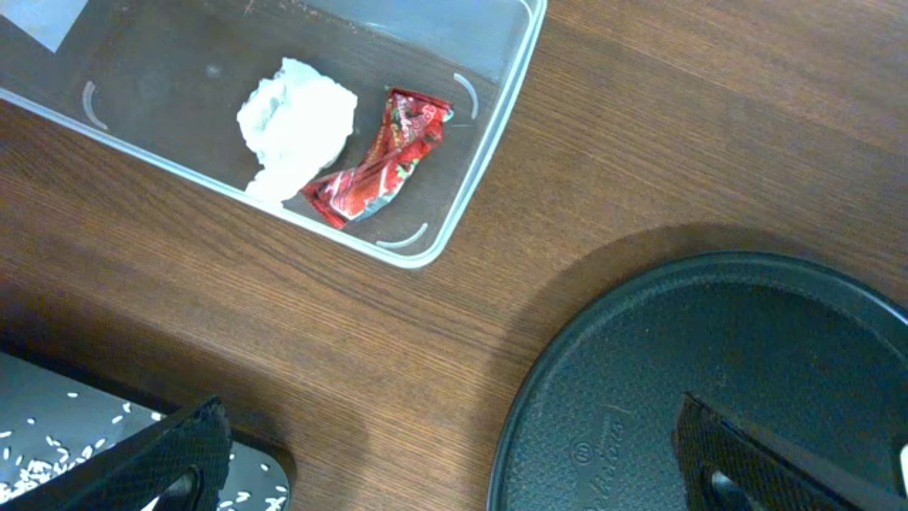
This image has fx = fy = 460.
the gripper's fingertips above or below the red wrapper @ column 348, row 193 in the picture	below
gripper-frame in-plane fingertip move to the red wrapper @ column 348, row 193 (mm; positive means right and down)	-69, 22
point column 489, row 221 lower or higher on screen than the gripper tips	higher
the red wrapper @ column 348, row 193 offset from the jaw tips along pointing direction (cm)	21.4
